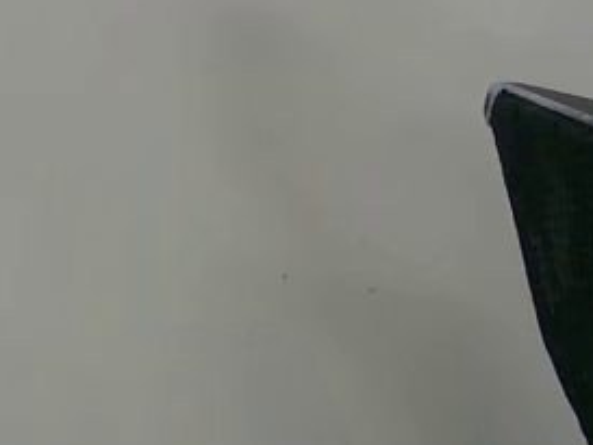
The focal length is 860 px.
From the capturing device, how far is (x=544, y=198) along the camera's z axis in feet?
0.31

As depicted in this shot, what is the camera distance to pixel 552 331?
0.09 metres

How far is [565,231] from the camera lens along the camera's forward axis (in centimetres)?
8.8

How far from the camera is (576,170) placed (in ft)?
0.28

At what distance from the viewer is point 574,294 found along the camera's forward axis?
0.09 metres

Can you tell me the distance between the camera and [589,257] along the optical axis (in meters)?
0.08
